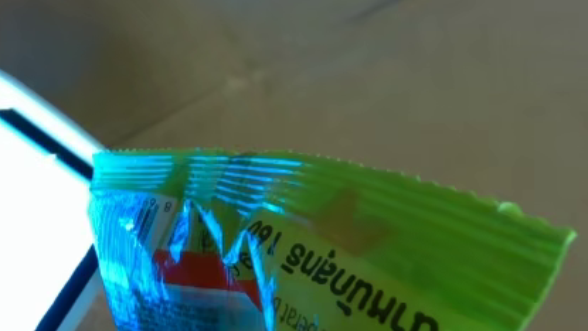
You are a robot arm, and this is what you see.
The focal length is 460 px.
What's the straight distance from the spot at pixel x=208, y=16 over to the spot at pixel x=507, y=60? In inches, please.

4.9 inches

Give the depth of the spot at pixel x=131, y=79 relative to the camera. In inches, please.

9.0 inches

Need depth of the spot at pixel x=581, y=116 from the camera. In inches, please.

8.1 inches

